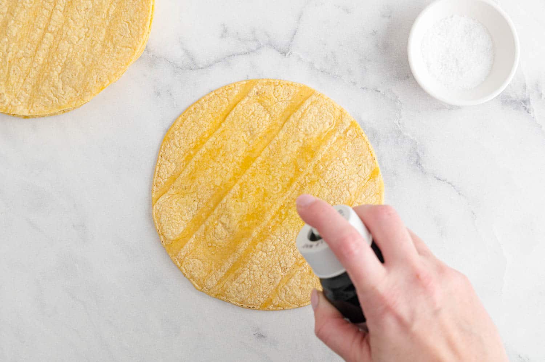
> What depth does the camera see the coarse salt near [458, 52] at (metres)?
Approx. 0.398 metres.
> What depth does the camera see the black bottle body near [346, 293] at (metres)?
Approx. 0.284 metres.
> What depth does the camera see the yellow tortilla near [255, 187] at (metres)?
Approx. 0.391 metres.
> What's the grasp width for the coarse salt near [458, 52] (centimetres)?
Approx. 4.8 centimetres.
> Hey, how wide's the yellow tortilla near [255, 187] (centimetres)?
Approx. 15.1 centimetres.
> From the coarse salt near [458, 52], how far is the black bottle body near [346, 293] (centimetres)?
Approx. 20.4 centimetres.
